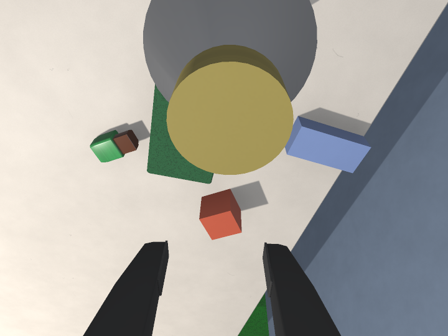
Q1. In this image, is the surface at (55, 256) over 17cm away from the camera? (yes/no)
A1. yes

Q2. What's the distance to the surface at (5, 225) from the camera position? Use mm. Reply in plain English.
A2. The distance from the camera to the surface at (5, 225) is 378mm.

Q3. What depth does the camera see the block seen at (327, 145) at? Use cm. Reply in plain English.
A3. From the lens, the block seen at (327, 145) is about 28.0cm away.

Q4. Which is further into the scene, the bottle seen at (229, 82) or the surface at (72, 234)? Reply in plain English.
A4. Of the pair the bottle seen at (229, 82) and the surface at (72, 234), the one farther out is the surface at (72, 234).

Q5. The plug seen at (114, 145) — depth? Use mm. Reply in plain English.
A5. The z-distance from the camera to the plug seen at (114, 145) is 286mm.

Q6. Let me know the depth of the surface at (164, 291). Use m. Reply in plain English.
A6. Along the camera's viewing axis, the surface at (164, 291) is 0.458m out.

